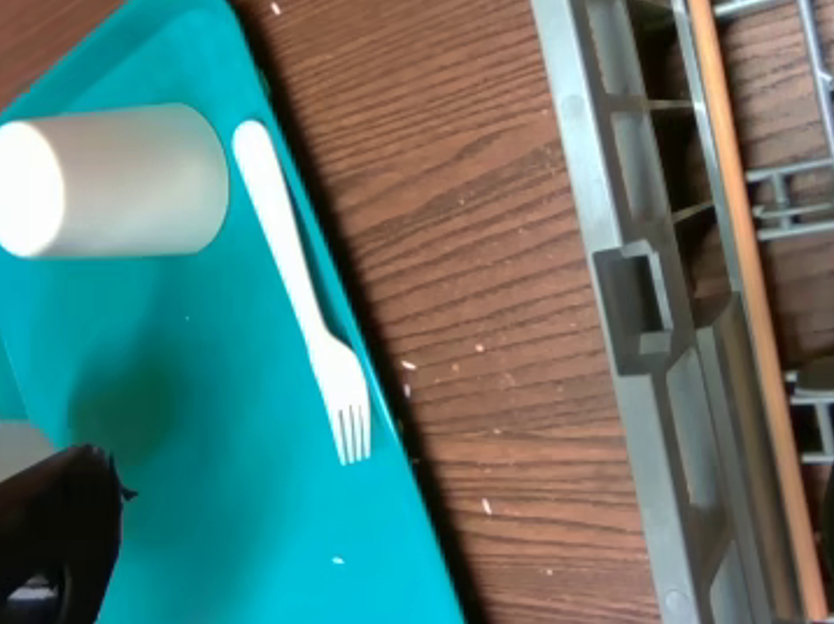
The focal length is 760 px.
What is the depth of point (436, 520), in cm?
32.8
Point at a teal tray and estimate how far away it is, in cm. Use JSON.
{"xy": [138, 352], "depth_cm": 41.3}
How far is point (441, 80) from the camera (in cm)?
30.4
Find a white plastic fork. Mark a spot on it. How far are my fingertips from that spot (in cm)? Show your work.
Where the fingertips would meet: pixel (469, 488), depth ≈ 9.5 cm
White plastic fork: pixel (334, 362), depth ≈ 33.4 cm
Ahead = object depth - fingertip depth = 33.4 - 9.5 = 23.9 cm
Right of the fingertips ≈ -6.0 cm
Down from the fingertips ≈ 3.2 cm
Distance = √(ahead² + right² + down²) = √(23.9² + (-6.0)² + 3.2²) = 24.8 cm
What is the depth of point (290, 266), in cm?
33.8
